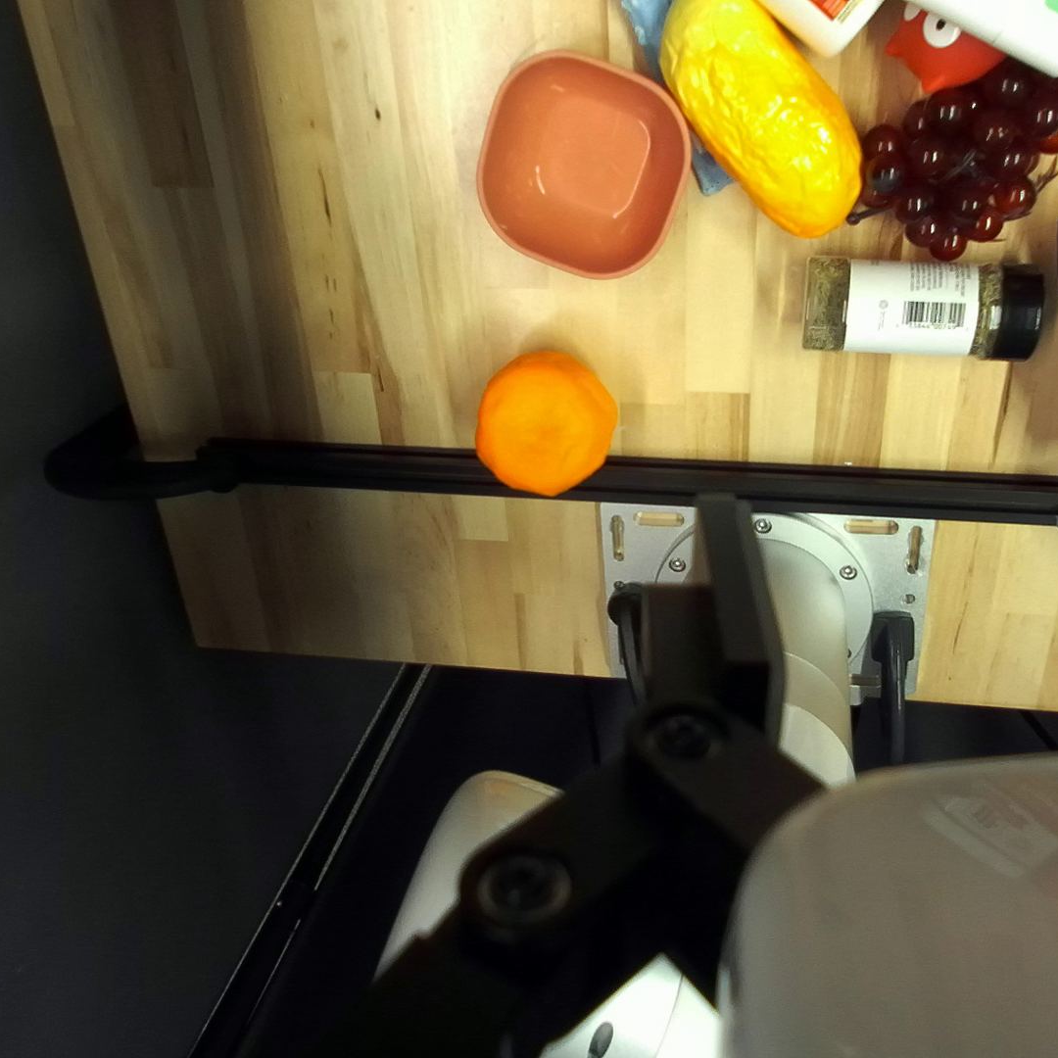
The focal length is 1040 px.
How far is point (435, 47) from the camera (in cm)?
49.4
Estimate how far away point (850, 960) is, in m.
0.066
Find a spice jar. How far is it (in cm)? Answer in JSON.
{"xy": [888, 307], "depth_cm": 47.3}
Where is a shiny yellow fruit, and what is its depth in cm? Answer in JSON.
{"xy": [764, 112], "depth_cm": 43.7}
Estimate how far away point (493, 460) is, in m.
0.529
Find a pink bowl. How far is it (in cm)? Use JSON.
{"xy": [588, 133], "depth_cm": 48.9}
